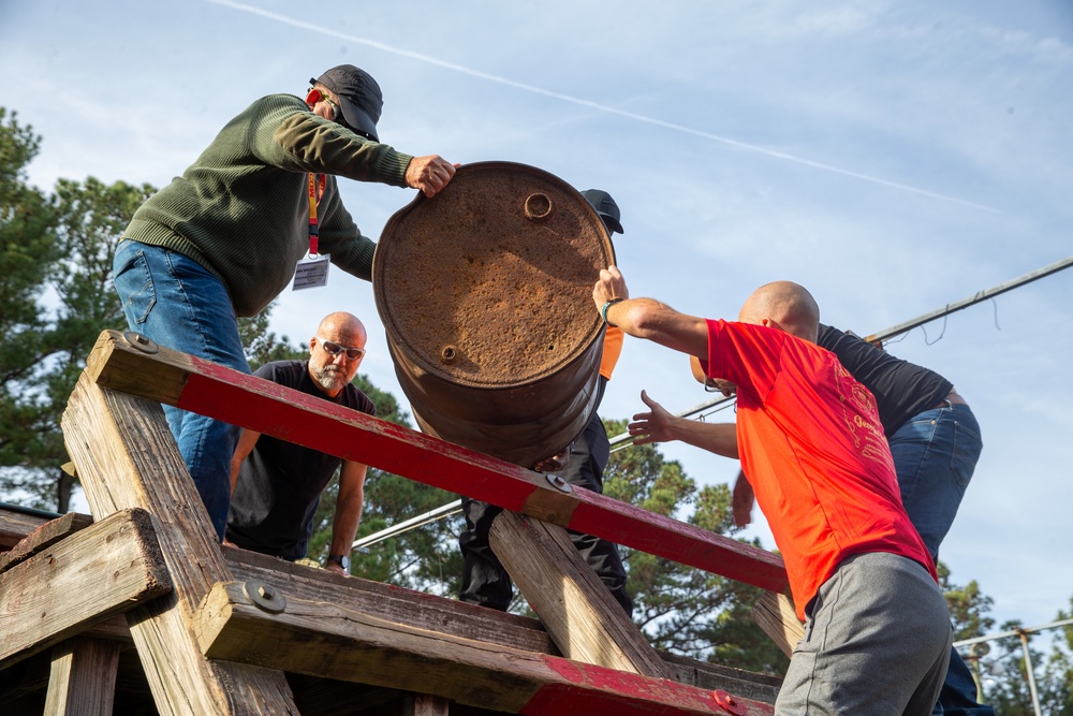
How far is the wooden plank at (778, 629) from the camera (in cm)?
396.1
